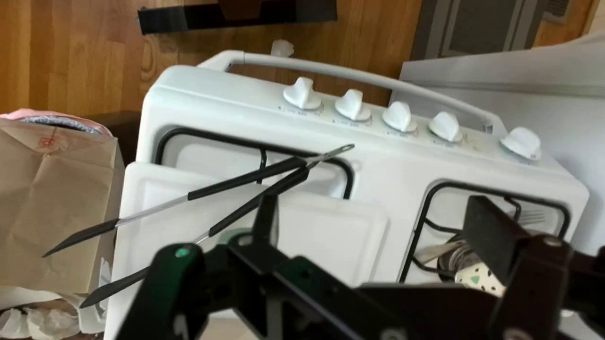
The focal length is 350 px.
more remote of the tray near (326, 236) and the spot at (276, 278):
The tray near (326, 236).
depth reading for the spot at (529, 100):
0.67 m.
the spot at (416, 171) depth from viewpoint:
0.44 m.
